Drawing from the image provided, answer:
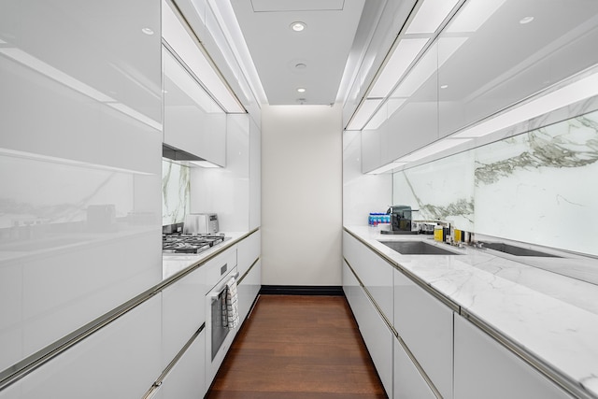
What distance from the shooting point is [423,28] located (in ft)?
5.13

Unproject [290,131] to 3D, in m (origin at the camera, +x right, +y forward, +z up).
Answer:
(-0.12, 3.94, 0.93)

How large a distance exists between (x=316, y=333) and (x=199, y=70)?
2445 mm

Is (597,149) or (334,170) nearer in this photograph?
(597,149)

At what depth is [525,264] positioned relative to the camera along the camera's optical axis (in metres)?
1.43

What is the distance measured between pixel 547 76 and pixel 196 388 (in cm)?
207

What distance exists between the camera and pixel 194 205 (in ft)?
10.0

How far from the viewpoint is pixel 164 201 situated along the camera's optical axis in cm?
247

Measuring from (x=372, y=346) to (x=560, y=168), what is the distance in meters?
1.60

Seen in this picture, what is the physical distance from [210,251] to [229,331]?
83cm

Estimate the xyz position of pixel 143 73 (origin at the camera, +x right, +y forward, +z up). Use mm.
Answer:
(-574, 1068, 466)

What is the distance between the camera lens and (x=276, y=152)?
12.9 feet

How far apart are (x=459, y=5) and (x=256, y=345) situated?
2698 mm

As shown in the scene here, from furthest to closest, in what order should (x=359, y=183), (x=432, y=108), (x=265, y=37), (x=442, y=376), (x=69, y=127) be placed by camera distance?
(x=359, y=183)
(x=265, y=37)
(x=432, y=108)
(x=442, y=376)
(x=69, y=127)

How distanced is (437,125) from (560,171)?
593 mm

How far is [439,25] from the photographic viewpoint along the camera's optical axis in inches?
60.5

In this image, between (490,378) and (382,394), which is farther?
(382,394)

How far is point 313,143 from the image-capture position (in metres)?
3.94

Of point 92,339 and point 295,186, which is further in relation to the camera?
point 295,186

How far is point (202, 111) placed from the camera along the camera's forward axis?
2252 mm

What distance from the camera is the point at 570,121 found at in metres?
1.30

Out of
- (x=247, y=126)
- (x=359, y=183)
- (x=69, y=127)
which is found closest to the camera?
(x=69, y=127)

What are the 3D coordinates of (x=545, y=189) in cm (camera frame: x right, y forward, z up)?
(125, 147, 5)
